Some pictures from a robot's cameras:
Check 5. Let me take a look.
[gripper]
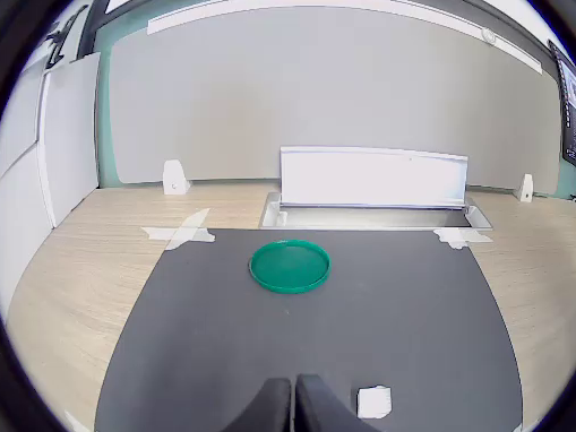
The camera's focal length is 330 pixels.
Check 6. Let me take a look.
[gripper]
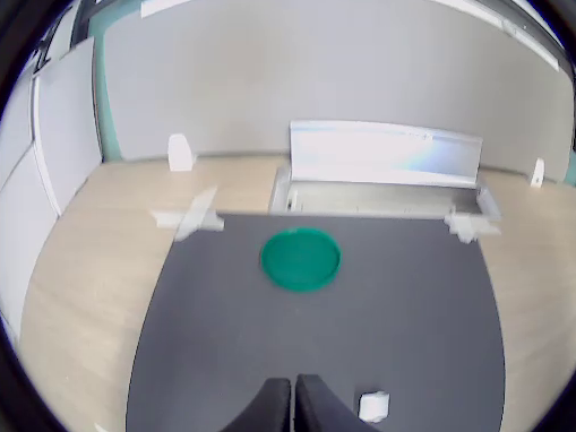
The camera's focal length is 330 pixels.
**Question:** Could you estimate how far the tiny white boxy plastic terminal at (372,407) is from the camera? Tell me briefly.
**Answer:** Estimated at 20.8 cm.

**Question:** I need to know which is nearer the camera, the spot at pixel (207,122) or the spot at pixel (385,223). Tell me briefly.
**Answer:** The spot at pixel (385,223) is in front.

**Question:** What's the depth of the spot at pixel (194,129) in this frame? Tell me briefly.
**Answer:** About 49.2 cm from the camera.

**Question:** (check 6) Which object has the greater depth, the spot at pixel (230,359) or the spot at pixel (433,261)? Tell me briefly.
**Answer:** The spot at pixel (433,261) sits farther back.

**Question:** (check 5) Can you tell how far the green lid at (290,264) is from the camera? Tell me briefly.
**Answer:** About 35.0 cm from the camera.

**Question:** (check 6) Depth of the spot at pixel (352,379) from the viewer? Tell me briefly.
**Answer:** Maybe 24.0 cm.

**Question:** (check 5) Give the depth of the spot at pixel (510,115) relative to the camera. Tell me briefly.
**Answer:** Estimated at 40.7 cm.

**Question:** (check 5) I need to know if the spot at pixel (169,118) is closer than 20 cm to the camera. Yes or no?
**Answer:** No.

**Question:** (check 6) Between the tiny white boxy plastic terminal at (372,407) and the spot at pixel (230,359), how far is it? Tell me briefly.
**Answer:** Best guess: 13.8 cm.

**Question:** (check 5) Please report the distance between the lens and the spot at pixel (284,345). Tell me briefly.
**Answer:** Somewhere near 25.2 cm.

